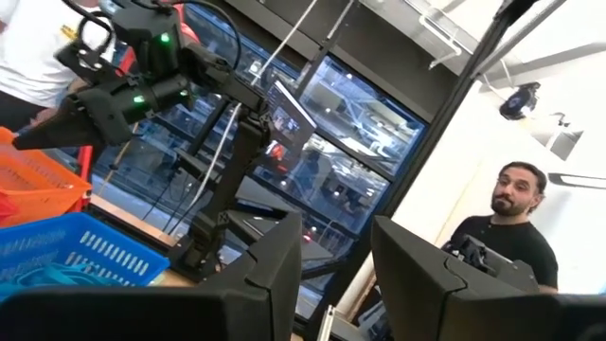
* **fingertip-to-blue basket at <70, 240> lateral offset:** left by 0.266m
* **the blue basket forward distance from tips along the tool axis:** 0.187m
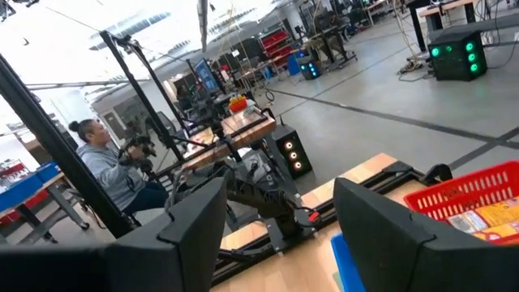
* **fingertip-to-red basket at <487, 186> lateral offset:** right by 0.305m
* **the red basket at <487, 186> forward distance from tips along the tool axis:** 0.222m
